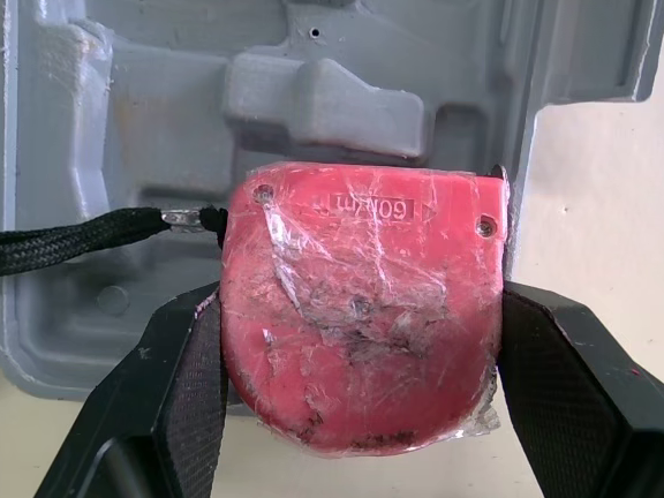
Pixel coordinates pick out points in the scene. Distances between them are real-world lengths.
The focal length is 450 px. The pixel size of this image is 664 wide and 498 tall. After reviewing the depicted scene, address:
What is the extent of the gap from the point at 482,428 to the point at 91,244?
92 millimetres

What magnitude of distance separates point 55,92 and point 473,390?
0.108 m

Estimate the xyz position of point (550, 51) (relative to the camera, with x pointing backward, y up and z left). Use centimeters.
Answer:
(-10.2, 4.4, -4.9)

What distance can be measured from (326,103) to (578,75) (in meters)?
0.055

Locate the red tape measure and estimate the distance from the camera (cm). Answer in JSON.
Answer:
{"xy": [360, 306], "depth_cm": 8.8}

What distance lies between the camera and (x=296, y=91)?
0.102m

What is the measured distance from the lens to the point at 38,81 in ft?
0.314

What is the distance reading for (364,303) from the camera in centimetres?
8.8

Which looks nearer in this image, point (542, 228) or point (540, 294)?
point (540, 294)

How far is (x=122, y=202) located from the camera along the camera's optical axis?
0.108m

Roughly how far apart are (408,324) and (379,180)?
2.9cm

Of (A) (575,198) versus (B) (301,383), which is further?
(A) (575,198)

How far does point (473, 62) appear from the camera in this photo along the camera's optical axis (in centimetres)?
11.2

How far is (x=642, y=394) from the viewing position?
2.39 inches

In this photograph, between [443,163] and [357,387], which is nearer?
[357,387]

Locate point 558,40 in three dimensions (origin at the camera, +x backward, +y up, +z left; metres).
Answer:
(-0.101, 0.046, -0.050)

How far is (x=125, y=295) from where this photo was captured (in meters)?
0.110

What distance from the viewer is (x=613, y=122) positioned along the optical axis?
0.126 metres
